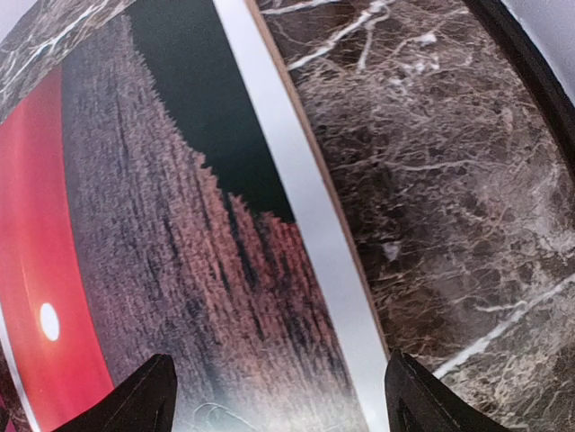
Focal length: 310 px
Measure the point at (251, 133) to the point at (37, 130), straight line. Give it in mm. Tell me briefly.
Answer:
roughly 192 millimeters
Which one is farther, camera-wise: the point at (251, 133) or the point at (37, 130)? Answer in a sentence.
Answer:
The point at (37, 130) lies farther out.
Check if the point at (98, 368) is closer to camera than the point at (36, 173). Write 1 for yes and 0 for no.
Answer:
1
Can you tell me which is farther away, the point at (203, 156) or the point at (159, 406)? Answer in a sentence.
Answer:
My answer is the point at (203, 156).
